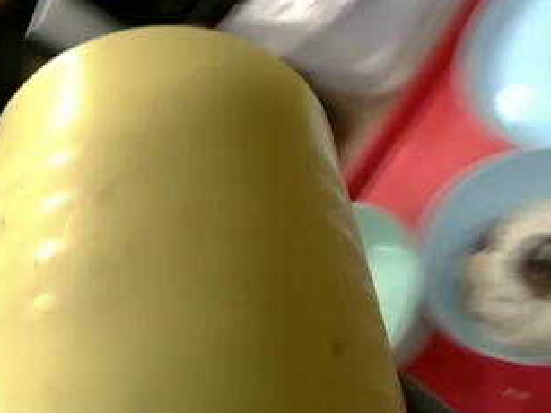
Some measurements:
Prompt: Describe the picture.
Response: A large, shiny yellow rounded object fills the left side, with blurry blue and pale green containers on a red surface to the right.

Prompt: What's the distance to the cup at [178, 268] from the camera position, in cm? Tell me briefly.
Response: Depth: 7.2 cm.

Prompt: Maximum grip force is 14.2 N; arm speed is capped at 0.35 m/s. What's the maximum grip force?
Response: 14.2 N

Prompt: Which is further into the scene, the spot at [454, 347] or the spot at [4, 227]? Answer in a sentence.
Response: The spot at [454, 347] is the more distant one.

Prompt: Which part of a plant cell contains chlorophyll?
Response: The chloroplasts

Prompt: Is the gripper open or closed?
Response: It can't be told, because the gripper's fingers aren't clearly visible.

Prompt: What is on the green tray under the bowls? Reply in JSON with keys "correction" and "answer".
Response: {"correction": "The surface under the bowls is red, not green.", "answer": "Blue and pale green round containers sit on it, one holding a whitish ring-shaped item."}

